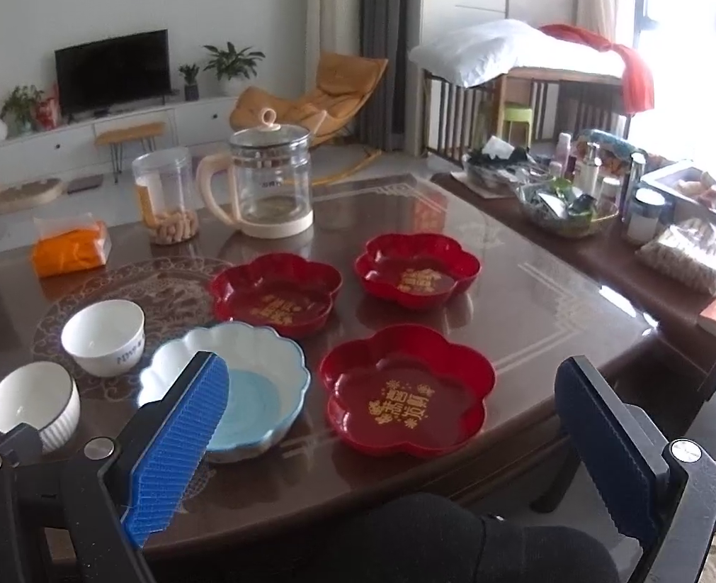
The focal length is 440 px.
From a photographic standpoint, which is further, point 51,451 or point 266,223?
point 266,223

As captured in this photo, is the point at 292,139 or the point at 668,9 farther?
the point at 668,9

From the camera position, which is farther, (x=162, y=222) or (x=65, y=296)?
(x=162, y=222)

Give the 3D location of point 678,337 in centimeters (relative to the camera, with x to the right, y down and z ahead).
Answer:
(56.5, 10.3, 62.7)

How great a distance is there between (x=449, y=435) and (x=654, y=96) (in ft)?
9.607

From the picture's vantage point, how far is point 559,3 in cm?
259.5

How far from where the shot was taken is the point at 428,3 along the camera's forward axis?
224.0 cm

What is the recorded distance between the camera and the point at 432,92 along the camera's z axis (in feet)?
8.184

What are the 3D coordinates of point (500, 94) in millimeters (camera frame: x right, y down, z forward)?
(721, -988, 1974)

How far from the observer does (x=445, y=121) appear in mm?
2554

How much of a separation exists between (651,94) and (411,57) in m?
1.642

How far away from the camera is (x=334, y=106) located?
2.290 m

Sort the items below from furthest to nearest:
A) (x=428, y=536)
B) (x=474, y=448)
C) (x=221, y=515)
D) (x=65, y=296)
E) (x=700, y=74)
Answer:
(x=700, y=74) > (x=65, y=296) > (x=474, y=448) > (x=221, y=515) > (x=428, y=536)

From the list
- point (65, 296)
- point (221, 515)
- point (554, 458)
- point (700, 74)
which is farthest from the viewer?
point (700, 74)

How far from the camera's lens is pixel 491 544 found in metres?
0.283

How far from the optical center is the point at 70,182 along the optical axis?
2446 mm

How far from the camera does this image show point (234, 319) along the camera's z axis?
22.02 inches

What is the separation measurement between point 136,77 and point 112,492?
3.241 metres

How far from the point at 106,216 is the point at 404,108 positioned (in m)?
2.000

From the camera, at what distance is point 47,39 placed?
2.105m

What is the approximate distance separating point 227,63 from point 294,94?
580 millimetres

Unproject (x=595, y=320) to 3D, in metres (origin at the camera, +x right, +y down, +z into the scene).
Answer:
(0.333, 0.049, 0.553)

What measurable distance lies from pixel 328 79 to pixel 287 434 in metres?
2.522
